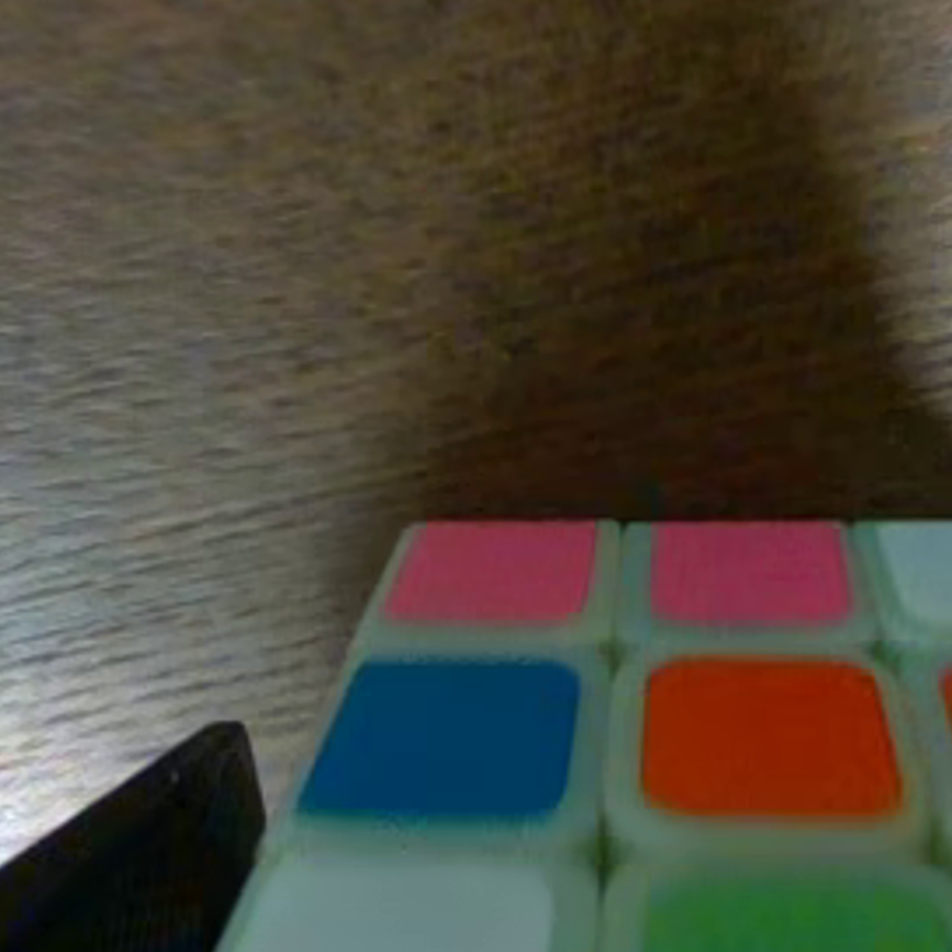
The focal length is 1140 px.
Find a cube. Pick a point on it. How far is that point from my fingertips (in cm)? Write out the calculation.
Where the fingertips would meet: at (638, 787), depth ≈ 9.5 cm
Cube: at (764, 747), depth ≈ 6.9 cm
Forward = object depth - fingertip depth = 6.9 - 9.5 = -2.6 cm
Right of the fingertips ≈ 0.8 cm
Down from the fingertips ≈ -1.2 cm
Straight-line distance = √(forward² + right² + down²) = √((-2.6)² + 0.8² + (-1.2)²) = 3.0 cm
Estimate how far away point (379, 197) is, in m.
0.09
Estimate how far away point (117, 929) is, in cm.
7.3
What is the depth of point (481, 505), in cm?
9.7
